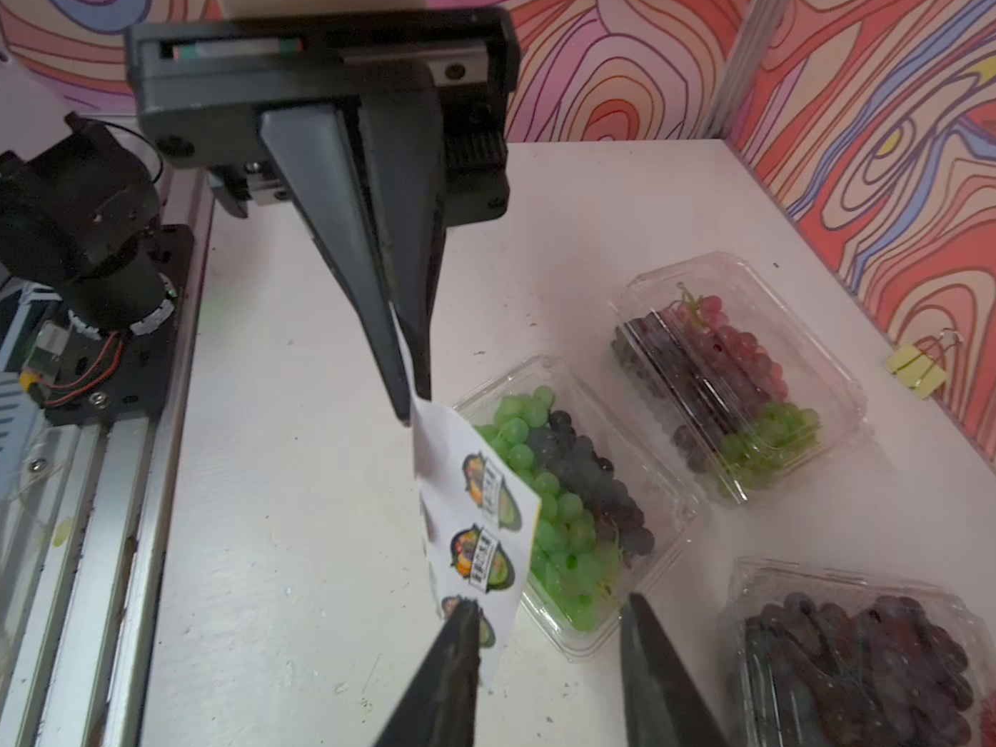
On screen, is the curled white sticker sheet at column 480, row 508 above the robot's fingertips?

Yes

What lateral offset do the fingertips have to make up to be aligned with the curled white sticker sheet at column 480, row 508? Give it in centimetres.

Left by 2 centimetres

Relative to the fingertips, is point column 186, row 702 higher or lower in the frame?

Lower

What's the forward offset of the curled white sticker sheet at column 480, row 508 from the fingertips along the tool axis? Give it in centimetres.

3 centimetres

